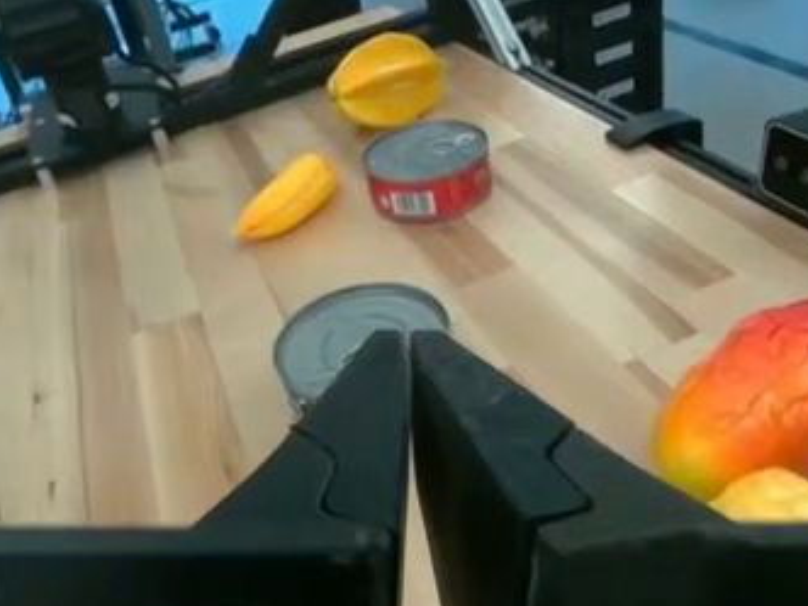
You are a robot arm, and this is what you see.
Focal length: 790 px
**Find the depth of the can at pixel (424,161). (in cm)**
about 51 cm

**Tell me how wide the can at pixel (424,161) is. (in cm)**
about 8 cm

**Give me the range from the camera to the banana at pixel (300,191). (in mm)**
about 537 mm

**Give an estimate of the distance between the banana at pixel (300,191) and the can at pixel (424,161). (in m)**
about 0.09 m

